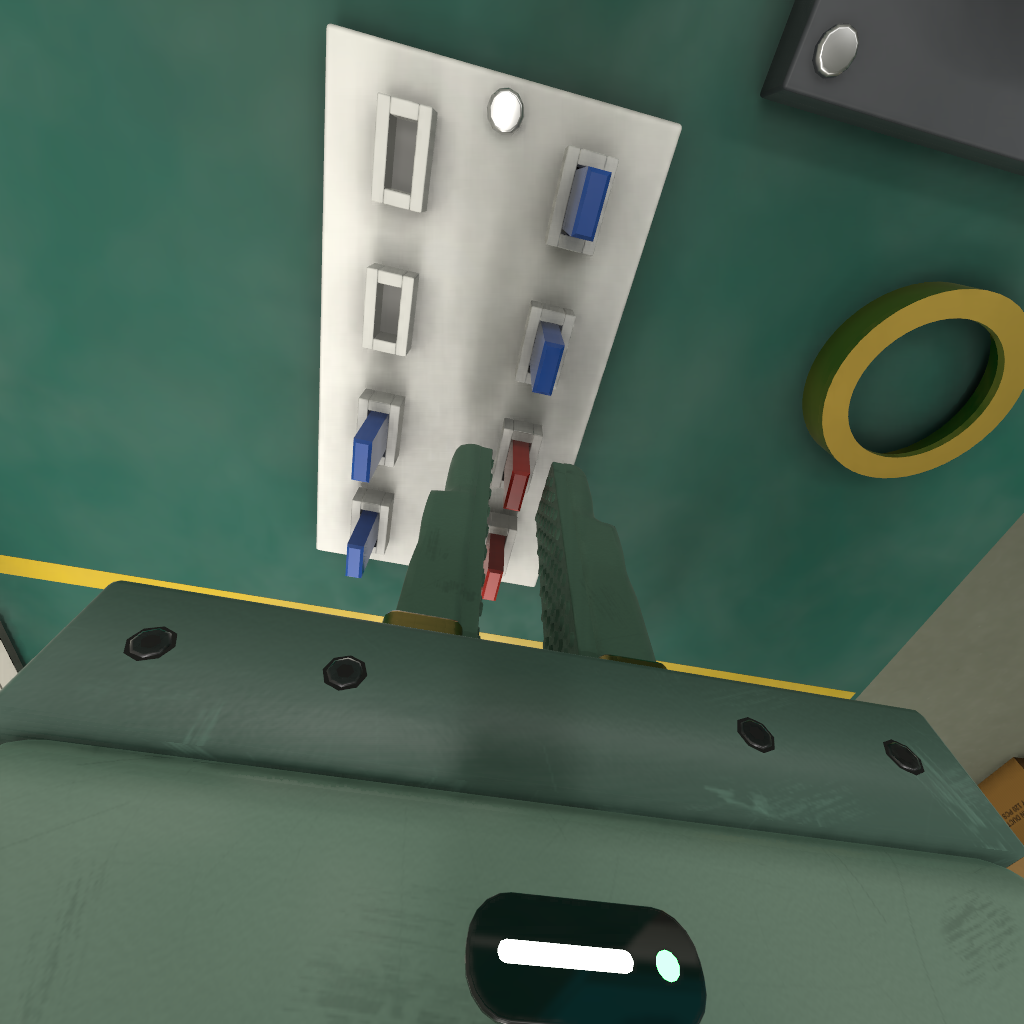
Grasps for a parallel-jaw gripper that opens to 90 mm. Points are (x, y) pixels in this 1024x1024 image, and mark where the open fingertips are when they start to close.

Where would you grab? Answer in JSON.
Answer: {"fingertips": [[334, 137], [478, 175]]}

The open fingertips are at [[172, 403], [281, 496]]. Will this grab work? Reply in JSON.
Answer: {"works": false, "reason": "misses"}

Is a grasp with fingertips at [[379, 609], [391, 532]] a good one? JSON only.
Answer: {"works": false, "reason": "finger_hits_object"}

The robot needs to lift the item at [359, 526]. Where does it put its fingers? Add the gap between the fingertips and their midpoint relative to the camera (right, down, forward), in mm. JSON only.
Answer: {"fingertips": [[320, 512], [422, 529]], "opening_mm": 36, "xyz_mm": [-49, 3, 179]}

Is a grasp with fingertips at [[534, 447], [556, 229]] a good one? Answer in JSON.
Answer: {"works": false, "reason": "blocked"}

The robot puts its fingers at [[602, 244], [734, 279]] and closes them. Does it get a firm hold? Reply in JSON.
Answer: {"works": false, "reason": "misses"}

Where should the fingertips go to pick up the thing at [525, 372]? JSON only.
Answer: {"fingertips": [[483, 333], [605, 361]]}

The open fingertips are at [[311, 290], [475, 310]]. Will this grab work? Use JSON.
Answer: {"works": true}

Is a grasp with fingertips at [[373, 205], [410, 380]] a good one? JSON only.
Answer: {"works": false, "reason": "blocked"}

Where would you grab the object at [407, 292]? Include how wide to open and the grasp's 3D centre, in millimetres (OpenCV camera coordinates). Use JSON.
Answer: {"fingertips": [[330, 291], [456, 322]], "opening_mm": 36, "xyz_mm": [-33, -58, 144]}

